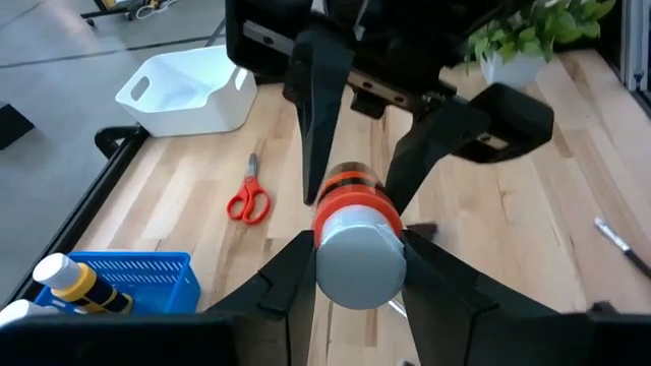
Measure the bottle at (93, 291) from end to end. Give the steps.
Physical size ≈ 9.7 cm
Opposite edges: (37, 265), (130, 308)
Size in pixels = √((130 − 37)² + (308 − 265)²) = 102 px
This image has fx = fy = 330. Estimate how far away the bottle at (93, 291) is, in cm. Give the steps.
Depth = focal length × physical size ÷ size in pixels = 330 × 9.7 ÷ 102 = 31.4 cm
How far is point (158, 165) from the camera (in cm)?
51.4
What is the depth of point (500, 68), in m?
0.43
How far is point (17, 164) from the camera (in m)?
2.21
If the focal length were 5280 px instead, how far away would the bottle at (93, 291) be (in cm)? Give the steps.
Depth = focal length × physical size ÷ size in pixels = 5280 × 9.7 ÷ 102 = 502.1 cm
